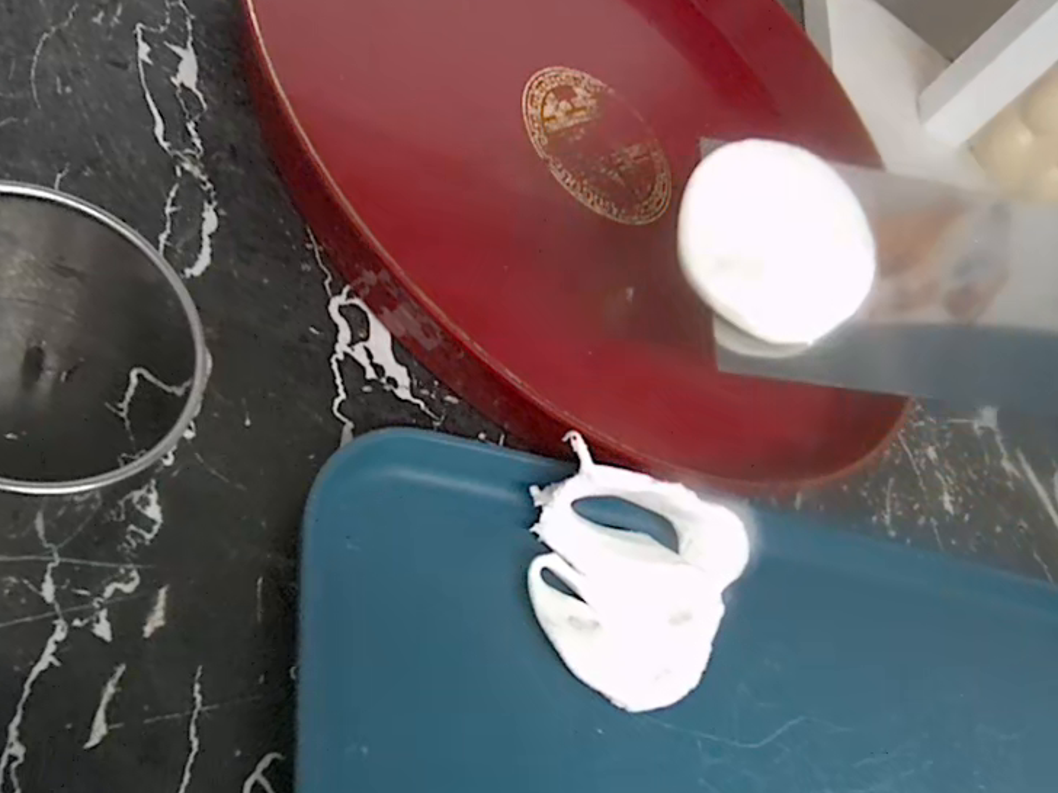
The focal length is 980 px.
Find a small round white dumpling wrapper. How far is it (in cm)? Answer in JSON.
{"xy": [775, 238], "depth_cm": 27.6}
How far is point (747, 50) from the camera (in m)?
0.47
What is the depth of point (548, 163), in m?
0.36
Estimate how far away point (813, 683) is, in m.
0.32
